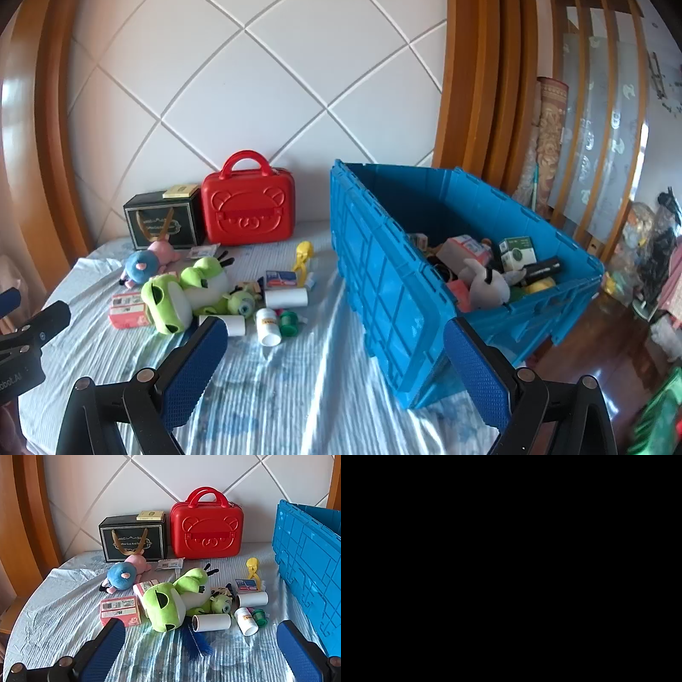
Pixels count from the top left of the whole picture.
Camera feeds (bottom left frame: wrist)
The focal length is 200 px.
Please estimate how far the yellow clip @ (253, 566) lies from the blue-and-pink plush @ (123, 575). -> 18.7 inches.
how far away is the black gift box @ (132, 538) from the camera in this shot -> 29.3 inches.
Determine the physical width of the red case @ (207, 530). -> 11.5 inches.
